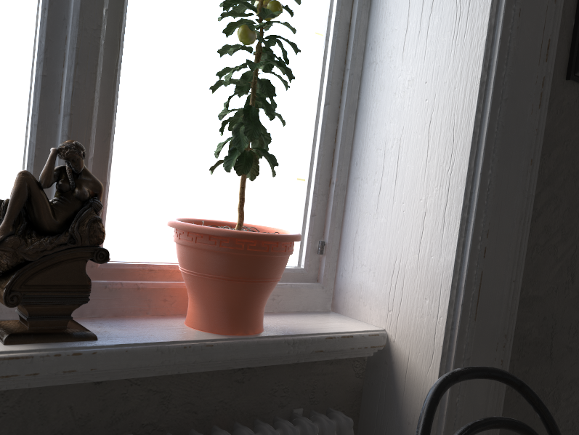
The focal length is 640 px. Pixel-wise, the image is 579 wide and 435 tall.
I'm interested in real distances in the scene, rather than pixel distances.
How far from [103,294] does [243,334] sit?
0.93 feet

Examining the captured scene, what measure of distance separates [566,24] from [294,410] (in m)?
1.08

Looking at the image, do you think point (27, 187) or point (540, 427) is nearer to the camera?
point (27, 187)

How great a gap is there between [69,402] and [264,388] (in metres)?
0.40

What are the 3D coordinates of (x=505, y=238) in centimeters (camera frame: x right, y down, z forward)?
(47, 5, 138)

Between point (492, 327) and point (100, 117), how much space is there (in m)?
0.93

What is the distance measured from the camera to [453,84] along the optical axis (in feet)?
4.50

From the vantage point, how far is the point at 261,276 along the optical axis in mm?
1234

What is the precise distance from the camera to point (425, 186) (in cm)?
141

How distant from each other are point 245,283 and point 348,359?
0.39 metres

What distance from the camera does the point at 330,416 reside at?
1.40 metres

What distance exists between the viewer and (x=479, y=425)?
110 cm

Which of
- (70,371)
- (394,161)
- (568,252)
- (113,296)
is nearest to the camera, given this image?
(70,371)

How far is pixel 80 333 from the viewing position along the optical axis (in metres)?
1.09

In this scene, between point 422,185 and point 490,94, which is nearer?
point 490,94

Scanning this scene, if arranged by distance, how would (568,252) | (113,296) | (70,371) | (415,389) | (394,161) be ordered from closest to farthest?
(70,371) → (113,296) → (415,389) → (394,161) → (568,252)

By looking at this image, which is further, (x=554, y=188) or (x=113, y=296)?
(x=554, y=188)

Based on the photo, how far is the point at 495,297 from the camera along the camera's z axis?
1.39m

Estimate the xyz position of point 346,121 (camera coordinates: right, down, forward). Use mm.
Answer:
(141, -238, 1598)

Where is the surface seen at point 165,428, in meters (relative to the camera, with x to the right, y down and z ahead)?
(-0.23, 0.40, 1.21)

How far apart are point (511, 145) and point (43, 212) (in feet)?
3.05

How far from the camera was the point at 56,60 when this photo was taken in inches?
47.4

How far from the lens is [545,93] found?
1.40 m
